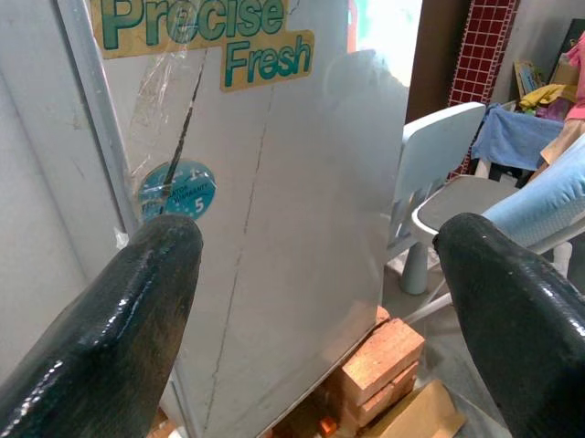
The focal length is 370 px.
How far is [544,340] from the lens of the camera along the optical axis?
0.06m

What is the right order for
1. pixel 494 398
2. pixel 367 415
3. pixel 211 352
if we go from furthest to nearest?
1. pixel 367 415
2. pixel 211 352
3. pixel 494 398

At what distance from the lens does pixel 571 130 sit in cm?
137.8

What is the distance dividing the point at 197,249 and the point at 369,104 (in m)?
0.47

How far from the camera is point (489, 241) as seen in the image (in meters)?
0.08

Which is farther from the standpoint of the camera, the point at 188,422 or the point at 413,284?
the point at 413,284

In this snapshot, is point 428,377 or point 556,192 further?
point 428,377

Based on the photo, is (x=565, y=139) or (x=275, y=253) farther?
(x=565, y=139)

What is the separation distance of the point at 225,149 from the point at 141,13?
0.13 metres

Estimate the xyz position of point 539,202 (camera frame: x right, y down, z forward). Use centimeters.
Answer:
(41.7, -2.0, 62.6)

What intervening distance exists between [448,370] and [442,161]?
0.56 metres

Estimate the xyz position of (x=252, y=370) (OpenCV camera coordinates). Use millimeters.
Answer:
(-61, 234, 553)

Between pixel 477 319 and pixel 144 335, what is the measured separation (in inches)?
2.75

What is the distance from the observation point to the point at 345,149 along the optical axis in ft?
1.69

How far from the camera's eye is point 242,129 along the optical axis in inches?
14.45

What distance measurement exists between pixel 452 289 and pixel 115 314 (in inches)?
3.15

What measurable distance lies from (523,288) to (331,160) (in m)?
0.44

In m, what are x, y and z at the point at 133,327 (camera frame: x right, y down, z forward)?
(-0.027, 0.019, 0.062)

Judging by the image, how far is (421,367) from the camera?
3.280ft

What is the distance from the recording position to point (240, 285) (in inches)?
17.99

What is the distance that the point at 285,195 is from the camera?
17.83 inches

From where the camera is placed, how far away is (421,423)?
830 mm

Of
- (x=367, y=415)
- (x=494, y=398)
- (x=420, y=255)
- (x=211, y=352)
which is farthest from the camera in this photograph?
(x=420, y=255)
